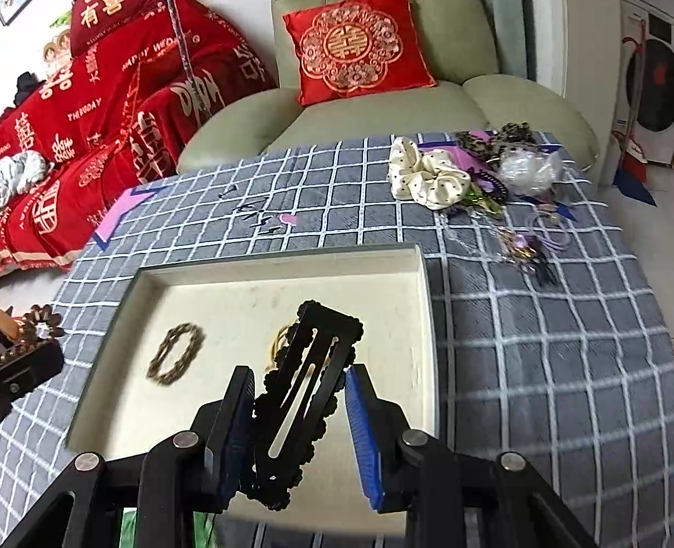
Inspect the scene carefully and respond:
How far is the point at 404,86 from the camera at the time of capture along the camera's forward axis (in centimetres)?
83.0

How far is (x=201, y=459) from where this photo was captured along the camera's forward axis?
0.07 meters

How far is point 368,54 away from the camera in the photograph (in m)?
0.81

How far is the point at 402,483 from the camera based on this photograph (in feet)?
0.21

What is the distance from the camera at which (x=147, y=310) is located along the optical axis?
1.039ft

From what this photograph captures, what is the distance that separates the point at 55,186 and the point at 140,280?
52.02 inches

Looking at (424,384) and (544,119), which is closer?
(424,384)

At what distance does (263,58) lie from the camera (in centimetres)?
140.0

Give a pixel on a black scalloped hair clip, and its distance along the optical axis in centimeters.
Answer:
(301, 399), 11.6 centimeters

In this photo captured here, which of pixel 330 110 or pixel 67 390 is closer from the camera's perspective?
pixel 67 390

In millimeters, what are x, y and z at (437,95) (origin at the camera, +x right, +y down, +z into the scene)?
(281, -475, 780)

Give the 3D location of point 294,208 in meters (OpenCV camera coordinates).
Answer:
(-0.048, -0.076, 0.383)

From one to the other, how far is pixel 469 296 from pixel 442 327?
0.04 meters

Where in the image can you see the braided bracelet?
(174, 353)

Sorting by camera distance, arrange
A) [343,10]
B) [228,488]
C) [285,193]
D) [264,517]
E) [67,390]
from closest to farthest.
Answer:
[228,488]
[264,517]
[67,390]
[285,193]
[343,10]

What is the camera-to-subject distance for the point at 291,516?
0.17 meters

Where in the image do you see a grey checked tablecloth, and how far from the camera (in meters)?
(524,333), 0.229 meters

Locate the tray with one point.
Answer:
[421, 311]

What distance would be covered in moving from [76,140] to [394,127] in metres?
1.73

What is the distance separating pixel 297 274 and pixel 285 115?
71.9cm

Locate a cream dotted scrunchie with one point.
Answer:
[421, 175]

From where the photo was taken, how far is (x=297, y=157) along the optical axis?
468mm
